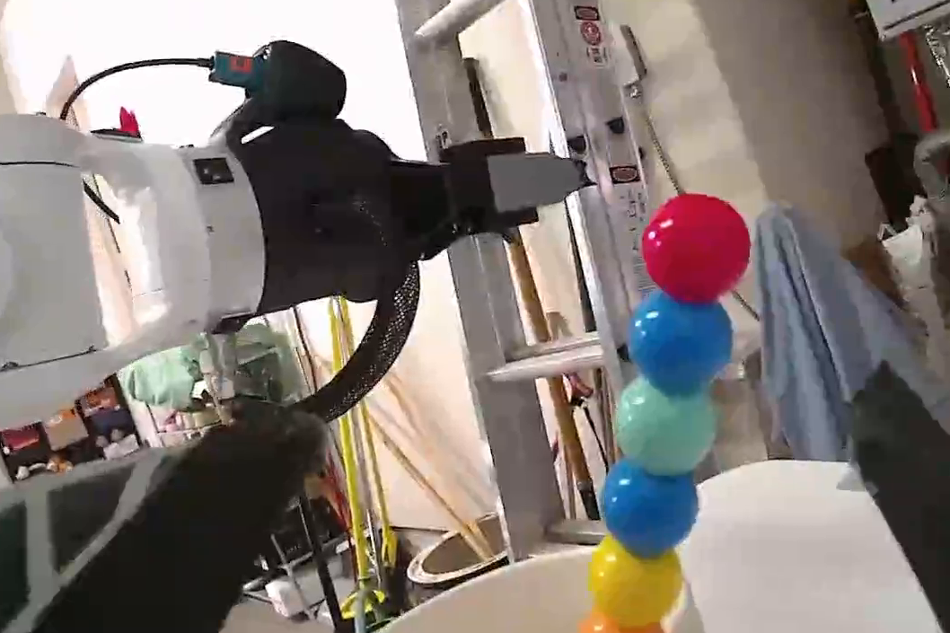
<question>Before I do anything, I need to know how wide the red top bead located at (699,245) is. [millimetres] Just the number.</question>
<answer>17</answer>
